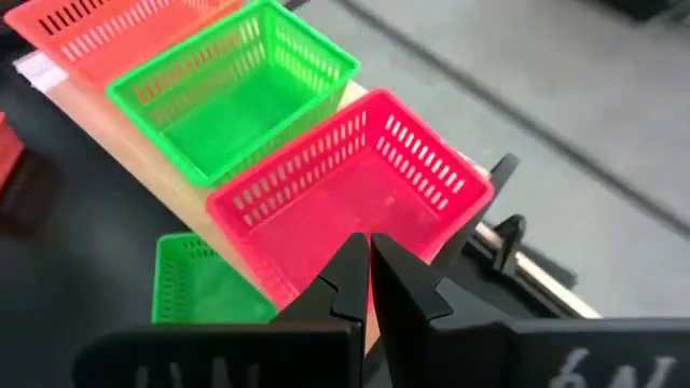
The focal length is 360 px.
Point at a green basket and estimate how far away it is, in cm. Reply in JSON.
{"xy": [243, 86], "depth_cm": 31.8}
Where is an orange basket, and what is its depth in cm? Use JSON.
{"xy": [99, 37], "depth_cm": 31.6}
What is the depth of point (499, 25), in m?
1.611
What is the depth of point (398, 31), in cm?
153.1
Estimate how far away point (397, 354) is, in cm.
8.1
